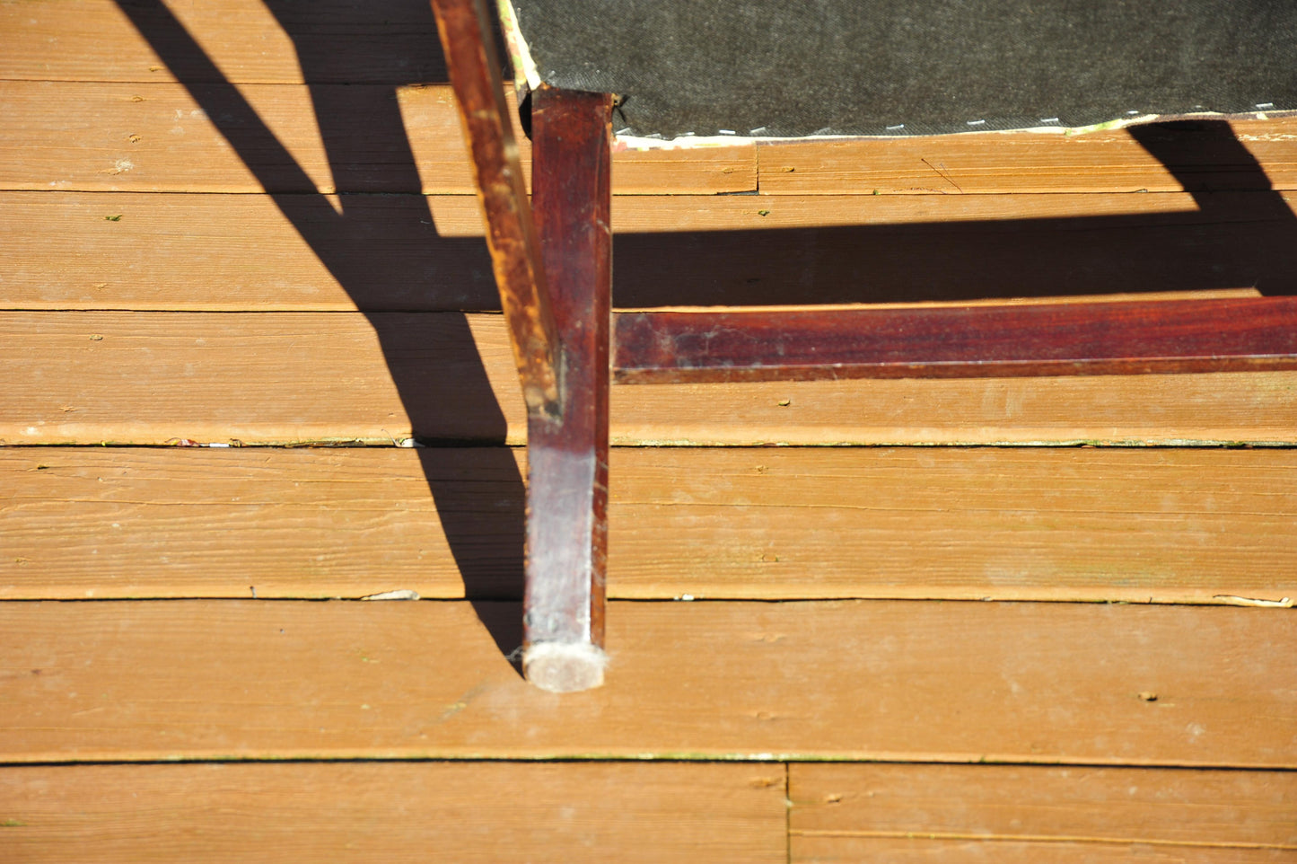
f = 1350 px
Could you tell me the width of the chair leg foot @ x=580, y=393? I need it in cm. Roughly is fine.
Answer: roughly 4 cm
